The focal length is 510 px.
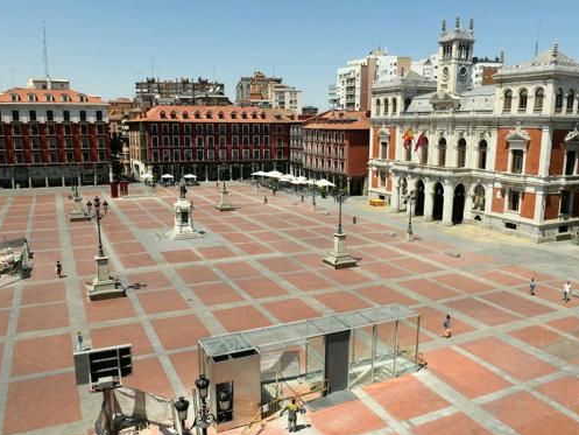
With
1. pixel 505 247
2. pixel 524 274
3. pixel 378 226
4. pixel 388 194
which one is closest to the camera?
pixel 524 274

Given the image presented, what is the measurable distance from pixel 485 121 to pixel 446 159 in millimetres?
6719

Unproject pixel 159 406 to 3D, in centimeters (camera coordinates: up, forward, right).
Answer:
(-743, 2021, -513)

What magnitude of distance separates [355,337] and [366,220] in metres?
42.1

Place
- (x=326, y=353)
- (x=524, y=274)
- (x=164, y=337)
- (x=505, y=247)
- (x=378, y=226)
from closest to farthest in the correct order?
(x=326, y=353), (x=164, y=337), (x=524, y=274), (x=505, y=247), (x=378, y=226)

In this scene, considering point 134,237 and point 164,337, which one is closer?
point 164,337

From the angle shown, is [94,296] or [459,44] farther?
[459,44]

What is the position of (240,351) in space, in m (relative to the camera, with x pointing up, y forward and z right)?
(-5.30, 20.26, -1.93)

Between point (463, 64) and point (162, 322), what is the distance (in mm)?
53023

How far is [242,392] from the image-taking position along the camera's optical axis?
20.5 m

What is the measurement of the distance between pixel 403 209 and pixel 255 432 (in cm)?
5372

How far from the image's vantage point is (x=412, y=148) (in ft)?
225

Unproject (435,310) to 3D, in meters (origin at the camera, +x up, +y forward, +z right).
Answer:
(-6.02, 32.86, 9.40)

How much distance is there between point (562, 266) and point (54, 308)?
40.4 m

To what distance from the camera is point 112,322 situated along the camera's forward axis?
101ft

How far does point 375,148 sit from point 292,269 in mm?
41383

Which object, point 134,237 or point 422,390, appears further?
point 134,237

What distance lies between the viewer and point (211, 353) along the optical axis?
65.6 feet

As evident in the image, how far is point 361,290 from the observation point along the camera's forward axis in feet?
121

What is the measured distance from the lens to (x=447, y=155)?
6256 centimetres

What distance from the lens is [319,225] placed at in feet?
201

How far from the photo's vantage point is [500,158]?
57029 mm

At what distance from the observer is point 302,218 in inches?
2595
